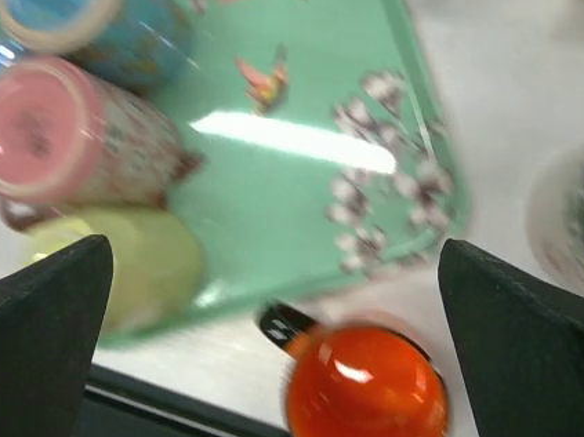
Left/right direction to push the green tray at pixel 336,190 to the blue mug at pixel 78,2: left.
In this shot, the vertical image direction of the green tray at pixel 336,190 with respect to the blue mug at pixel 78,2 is down.
